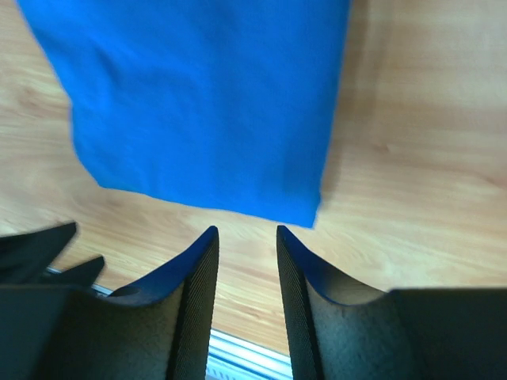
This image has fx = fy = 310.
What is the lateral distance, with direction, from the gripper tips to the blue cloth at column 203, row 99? 0.9 inches to the left
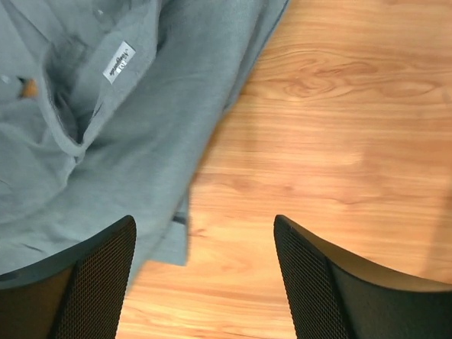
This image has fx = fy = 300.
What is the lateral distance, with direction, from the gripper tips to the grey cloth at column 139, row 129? 2.5 inches to the left
